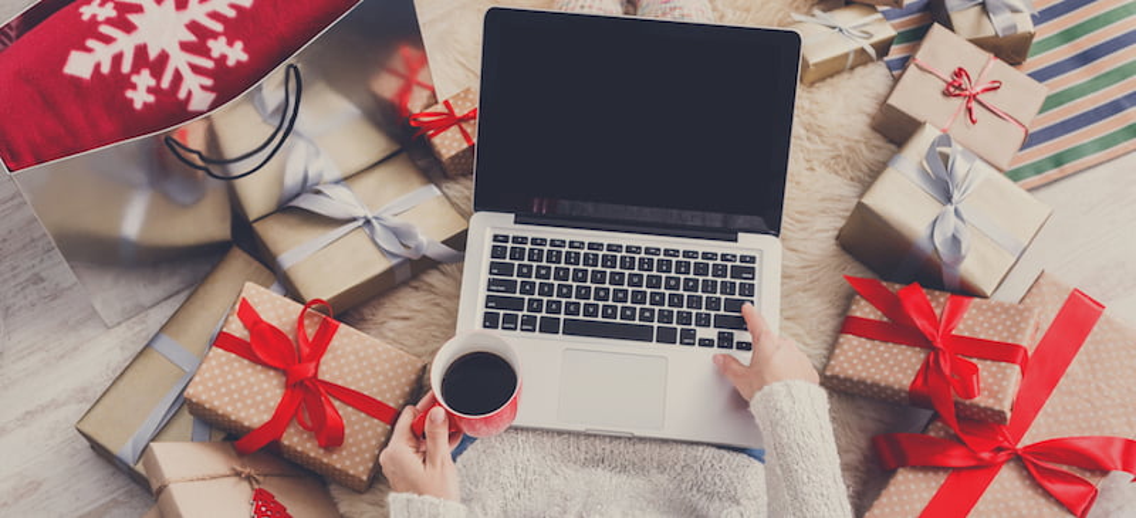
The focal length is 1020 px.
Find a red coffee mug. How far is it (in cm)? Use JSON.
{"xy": [465, 419], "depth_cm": 87.8}
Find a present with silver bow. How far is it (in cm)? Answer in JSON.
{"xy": [166, 373], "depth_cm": 110.2}
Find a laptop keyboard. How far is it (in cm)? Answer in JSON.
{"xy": [618, 293], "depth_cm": 105.4}
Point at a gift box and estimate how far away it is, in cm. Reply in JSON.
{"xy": [303, 386], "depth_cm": 104.4}
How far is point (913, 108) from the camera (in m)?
1.190
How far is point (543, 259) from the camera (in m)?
1.057
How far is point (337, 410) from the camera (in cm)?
104.9
